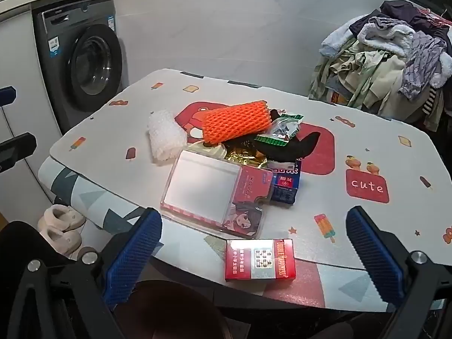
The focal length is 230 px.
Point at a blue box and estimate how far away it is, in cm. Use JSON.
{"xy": [286, 185], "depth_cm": 34.6}
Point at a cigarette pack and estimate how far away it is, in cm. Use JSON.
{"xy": [259, 259], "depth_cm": 26.4}
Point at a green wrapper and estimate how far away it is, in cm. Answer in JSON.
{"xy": [281, 131], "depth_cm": 38.1}
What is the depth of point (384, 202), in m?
0.376
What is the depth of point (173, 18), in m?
1.129
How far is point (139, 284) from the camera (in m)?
0.356
